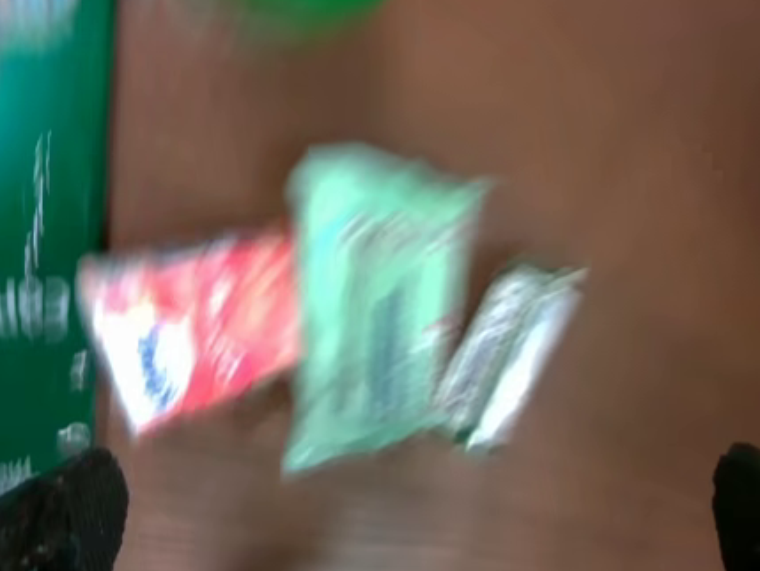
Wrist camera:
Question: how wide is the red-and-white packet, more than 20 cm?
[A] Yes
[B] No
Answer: B

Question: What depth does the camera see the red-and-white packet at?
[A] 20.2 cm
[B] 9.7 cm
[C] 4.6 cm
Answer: A

